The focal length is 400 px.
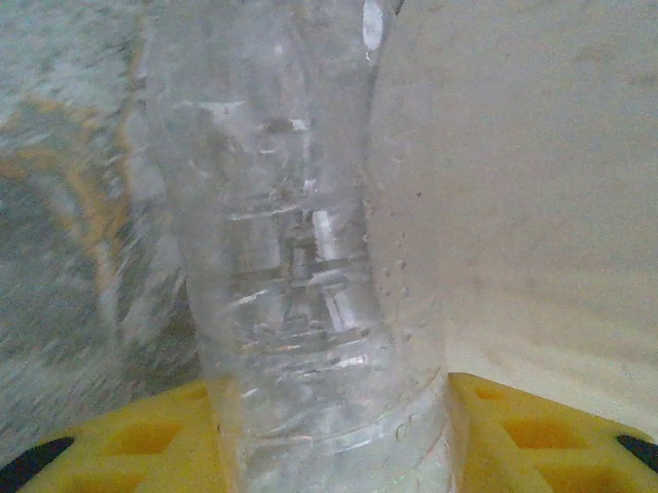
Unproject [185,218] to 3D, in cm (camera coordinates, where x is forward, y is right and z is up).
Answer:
(9.4, -3.5, 0.7)

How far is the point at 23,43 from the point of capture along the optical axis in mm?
72

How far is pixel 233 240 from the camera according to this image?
0.302ft

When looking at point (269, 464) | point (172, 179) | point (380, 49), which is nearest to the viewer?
point (269, 464)

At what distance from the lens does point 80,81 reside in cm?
7.8

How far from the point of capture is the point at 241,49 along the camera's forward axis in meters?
0.10

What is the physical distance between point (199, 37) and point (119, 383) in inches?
3.15

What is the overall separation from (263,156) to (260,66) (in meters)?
0.02

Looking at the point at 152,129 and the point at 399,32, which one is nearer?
the point at 152,129

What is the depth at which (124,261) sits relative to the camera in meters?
0.09

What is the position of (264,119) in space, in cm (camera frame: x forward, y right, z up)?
(9.9, -1.7, 3.1)

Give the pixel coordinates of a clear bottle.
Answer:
[308,288]

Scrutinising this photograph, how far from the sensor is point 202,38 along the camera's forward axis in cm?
9.2

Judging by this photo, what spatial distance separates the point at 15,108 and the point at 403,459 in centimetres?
9.5

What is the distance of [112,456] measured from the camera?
2.39 inches

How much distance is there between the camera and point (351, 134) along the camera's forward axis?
11.0 centimetres

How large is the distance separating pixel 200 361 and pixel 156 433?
28 mm

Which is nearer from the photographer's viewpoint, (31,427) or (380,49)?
(31,427)
